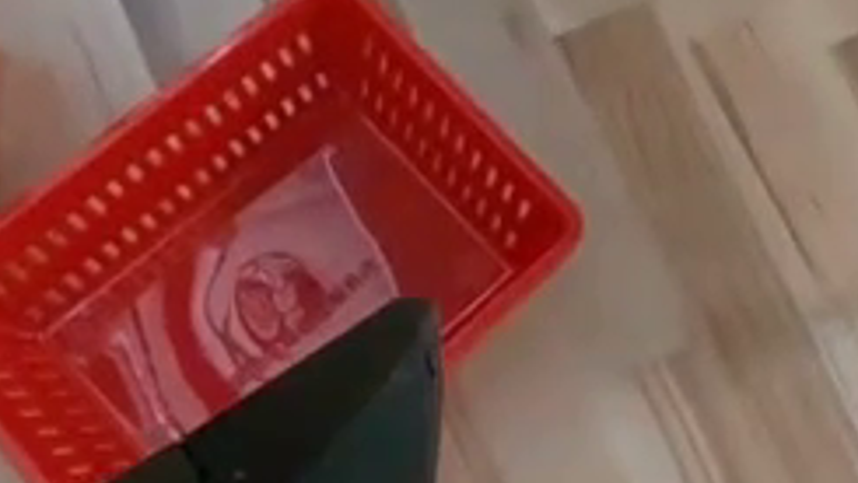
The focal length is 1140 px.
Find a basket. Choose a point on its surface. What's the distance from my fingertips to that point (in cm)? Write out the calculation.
Where the fingertips would meet: pixel (713, 344), depth: about 10.9 cm
Basket: pixel (309, 190), depth: about 39.0 cm
Ahead = object depth - fingertip depth = 39.0 - 10.9 = 28.1 cm
Right of the fingertips: about -11.0 cm
Down from the fingertips: about -0.5 cm
Total distance = sqrt(ahead^2 + right^2 + down^2) = sqrt(28.1^2 + (-11.0)^2 + (-0.5)^2) = 30.2 cm
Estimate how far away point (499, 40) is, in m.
0.416
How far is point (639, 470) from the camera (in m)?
0.370
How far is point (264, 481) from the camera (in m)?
0.068
